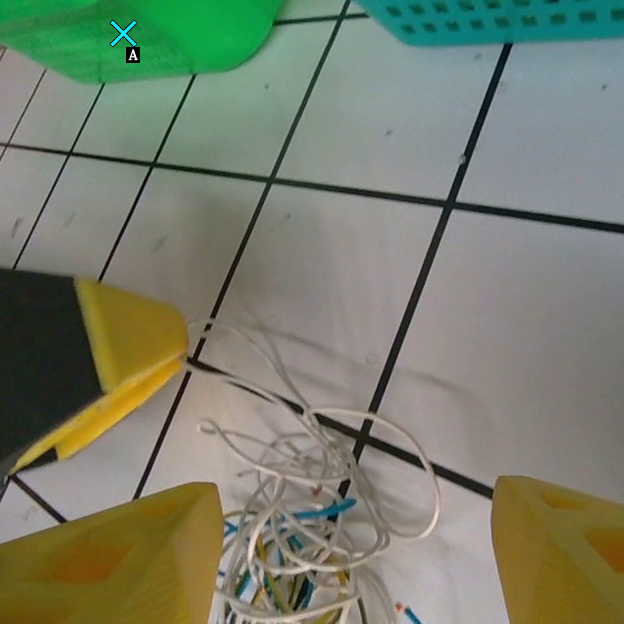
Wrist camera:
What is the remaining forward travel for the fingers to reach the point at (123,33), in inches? 9.6 inches or so.
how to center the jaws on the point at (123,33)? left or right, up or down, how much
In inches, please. You'd go 4.8 inches to the left and 3.4 inches up.
